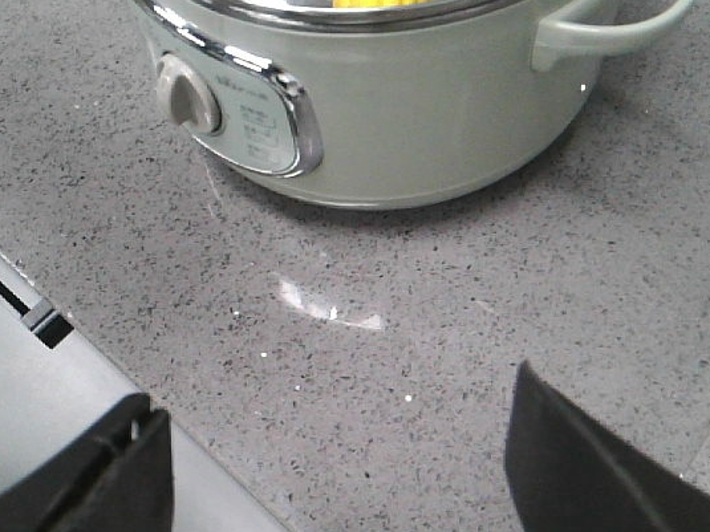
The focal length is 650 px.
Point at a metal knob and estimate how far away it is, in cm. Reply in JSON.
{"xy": [183, 93], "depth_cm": 29.4}
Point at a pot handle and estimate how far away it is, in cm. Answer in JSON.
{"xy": [560, 36], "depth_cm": 25.2}
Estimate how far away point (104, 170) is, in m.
0.395
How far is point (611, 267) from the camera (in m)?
0.331
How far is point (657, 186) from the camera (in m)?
0.353
